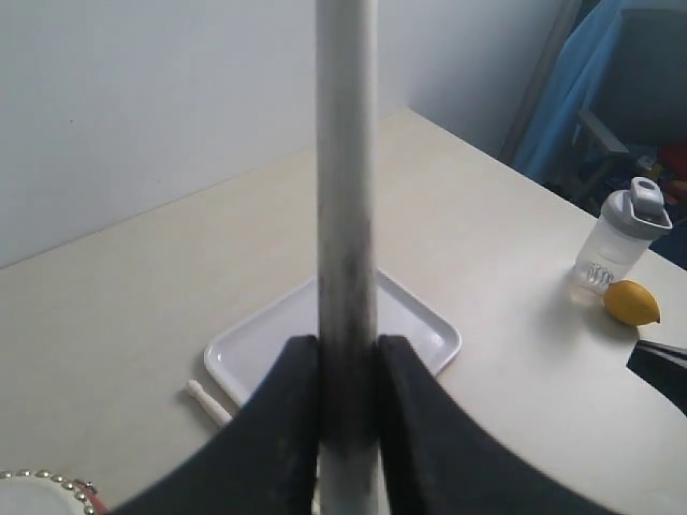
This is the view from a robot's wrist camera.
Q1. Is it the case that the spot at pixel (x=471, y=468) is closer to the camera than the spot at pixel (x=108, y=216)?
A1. yes

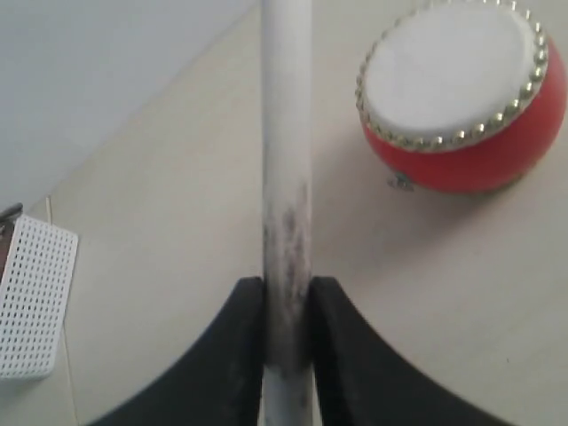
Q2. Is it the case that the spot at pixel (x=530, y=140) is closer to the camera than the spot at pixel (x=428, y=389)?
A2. no

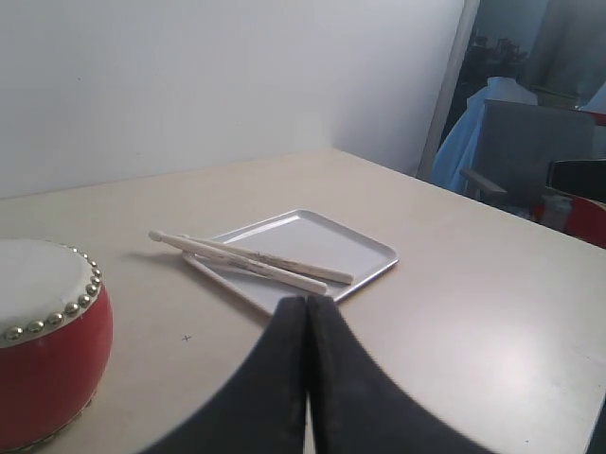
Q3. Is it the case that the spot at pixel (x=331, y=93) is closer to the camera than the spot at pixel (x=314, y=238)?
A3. no

